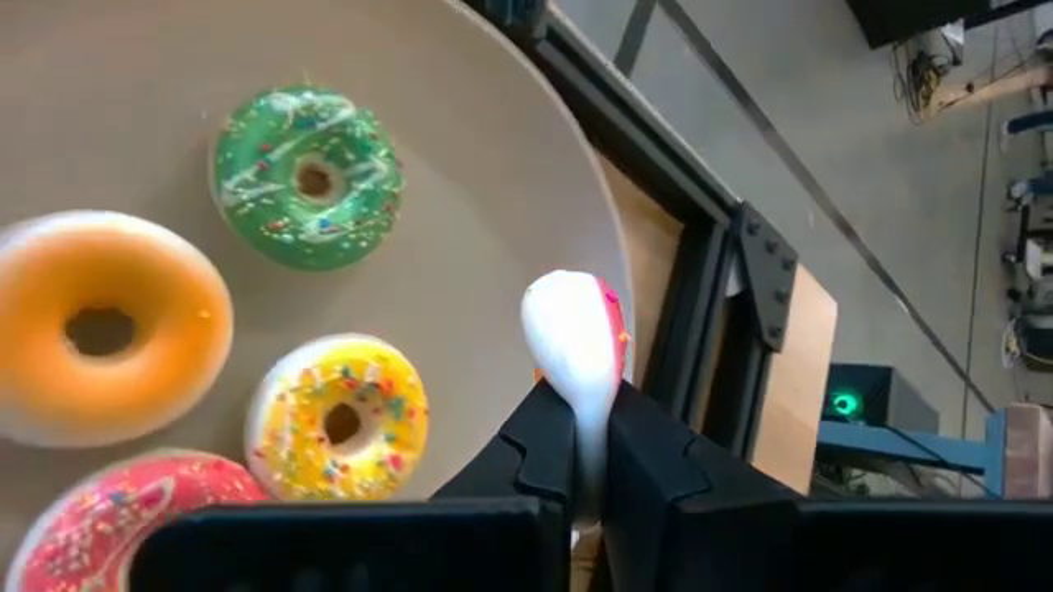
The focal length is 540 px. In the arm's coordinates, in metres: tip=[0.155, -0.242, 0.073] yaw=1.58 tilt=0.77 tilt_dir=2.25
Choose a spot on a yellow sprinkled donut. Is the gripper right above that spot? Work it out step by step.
Yellow sprinkled donut: at (339, 418)
Spot straight below the gripper: (425, 373)
Offset right in the picture ≈ -0.025 m
Offset up in the picture ≈ -0.013 m
Picture right, in the arm's axes = (cos(yaw), sin(yaw)) = (cos(1.58), sin(1.58)) = (-0.009, 1.000)
Picture up, in the arm's axes = (-sin(yaw), cos(yaw)) = (-1.000, -0.009)
Move = offset right × picture right + offset up × picture up = -0.025 × (-0.009, 1.000) + (-0.013) × (-1.000, -0.009) = (0.013, -0.025) m
Target = tip + move = (0.155, -0.242) + (0.013, -0.025) = (0.168, -0.267) m
Length of the move = √(0.013² + (-0.025)²) = 0.028 m
Lined up (within 0.02 m)? 0.028 ≥ 0.02, so no
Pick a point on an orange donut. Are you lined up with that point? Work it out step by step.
Orange donut: at (102, 326)
Spot straight below the gripper: (425, 373)
Offset right in the picture ≈ -0.081 m
Offset up in the picture ≈ 0.013 m
Picture right, in the arm's axes = (cos(yaw), sin(yaw)) = (cos(1.58), sin(1.58)) = (-0.009, 1.000)
Picture up, in the arm's axes = (-sin(yaw), cos(yaw)) = (-1.000, -0.009)
Move = offset right × picture right + offset up × picture up = -0.081 × (-0.009, 1.000) + 0.013 × (-1.000, -0.009) = (-0.012, -0.081) m
Target = tip + move = (0.155, -0.242) + (-0.012, -0.081) = (0.143, -0.323) m
Length of the move = √((-0.012)² + (-0.081)²) = 0.082 m
Lined up (within 0.02 m)? 0.082 ≥ 0.02, so no
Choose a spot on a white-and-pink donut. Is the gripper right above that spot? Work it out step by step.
White-and-pink donut: at (575, 339)
Spot straight below the gripper: (425, 373)
Offset right in the picture ≈ -0.012 m, after correcting for the viewing angle (in raw pixels, the point is right of the landing spot)
Offset up in the picture ≈ 0.010 m
Picture right, in the arm's axes = (cos(yaw), sin(yaw)) = (cos(1.58), sin(1.58)) = (-0.009, 1.000)
Picture up, in the arm's axes = (-sin(yaw), cos(yaw)) = (-1.000, -0.009)
Move = offset right × picture right + offset up × picture up = -0.012 × (-0.009, 1.000) + 0.010 × (-1.000, -0.009) = (-0.010, -0.012) m
Target = tip + move = (0.155, -0.242) + (-0.010, -0.012) = (0.145, -0.254) m
Length of the move = √((-0.010)² + (-0.012)²) = 0.016 m
Lined up (within 0.02 m)? 0.016 < 0.02, so yes
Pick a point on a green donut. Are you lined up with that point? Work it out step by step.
Green donut: at (310, 176)
Spot straight below the gripper: (425, 373)
Offset right in the picture ≈ -0.036 m
Offset up in the picture ≈ 0.057 m
Picture right, in the arm's axes = (cos(yaw), sin(yaw)) = (cos(1.58), sin(1.58)) = (-0.009, 1.000)
Picture up, in the arm's axes = (-sin(yaw), cos(yaw)) = (-1.000, -0.009)
Move = offset right × picture right + offset up × picture up = -0.036 × (-0.009, 1.000) + 0.057 × (-1.000, -0.009) = (-0.057, -0.037) m
Target = tip + move = (0.155, -0.242) + (-0.057, -0.037) = (0.098, -0.279) m
Length of the move = √((-0.057)² + (-0.037)²) = 0.068 m
Lined up (within 0.02 m)? 0.068 ≥ 0.02, so no
